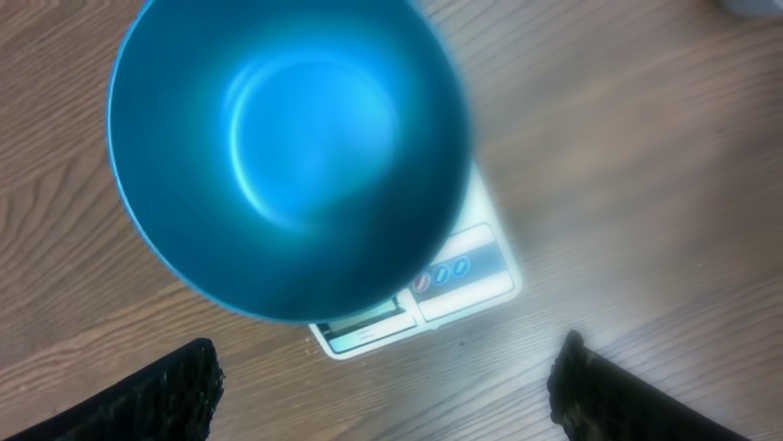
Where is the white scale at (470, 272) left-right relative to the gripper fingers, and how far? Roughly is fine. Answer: right by 5 cm
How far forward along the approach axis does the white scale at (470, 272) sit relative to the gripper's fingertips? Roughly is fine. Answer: 15 cm
